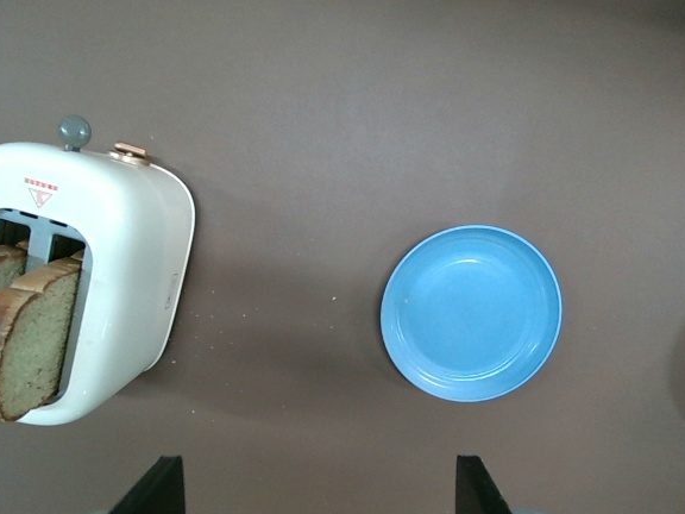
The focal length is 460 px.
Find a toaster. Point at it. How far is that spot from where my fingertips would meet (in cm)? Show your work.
Where the fingertips would meet: pixel (322, 464), depth: about 16.4 cm
Toaster: pixel (115, 207), depth: about 34.6 cm
Ahead = object depth - fingertip depth = 34.6 - 16.4 = 18.2 cm
Right of the fingertips: about -16.7 cm
Down from the fingertips: about -12.5 cm
Distance = sqrt(ahead^2 + right^2 + down^2) = sqrt(18.2^2 + (-16.7)^2 + (-12.5)^2) = 27.7 cm
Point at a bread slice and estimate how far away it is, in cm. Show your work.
Pixel: (16, 362)
Edges: (4, 420), (32, 271)
Span in the image = sqrt((32 - 4)^2 + (420 - 271)^2) = 152 px
Real span: about 10.4 cm
Distance = focal length * real span / span in the image = 460 * 10.4 / 152 = 31.5 cm
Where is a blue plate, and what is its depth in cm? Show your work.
Pixel: (472, 298)
Edges: (381, 314), (560, 314)
Span in the image = 560 - 381 = 179 px
Real span: about 20.0 cm
Distance = focal length * real span / span in the image = 460 * 20.0 / 179 = 51.4 cm
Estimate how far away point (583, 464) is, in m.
0.569
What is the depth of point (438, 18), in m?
0.473
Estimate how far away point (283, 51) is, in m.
0.475
